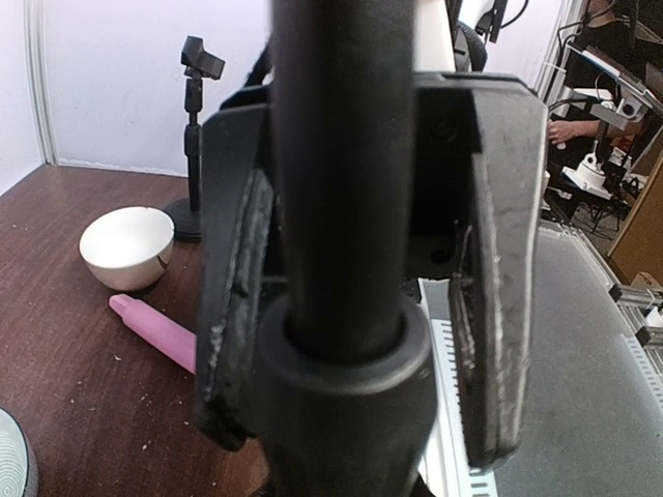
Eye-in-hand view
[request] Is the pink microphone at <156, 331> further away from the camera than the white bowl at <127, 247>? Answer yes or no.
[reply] no
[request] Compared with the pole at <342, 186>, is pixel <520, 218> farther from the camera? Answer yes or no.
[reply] yes
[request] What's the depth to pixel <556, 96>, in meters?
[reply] It's about 0.502 m away.
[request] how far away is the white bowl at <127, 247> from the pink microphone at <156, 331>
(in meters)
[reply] It's about 0.145 m.
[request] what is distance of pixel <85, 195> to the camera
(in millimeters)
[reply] Estimated at 498 mm.
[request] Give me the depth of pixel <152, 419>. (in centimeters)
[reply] I'd estimate 25.7 cm.
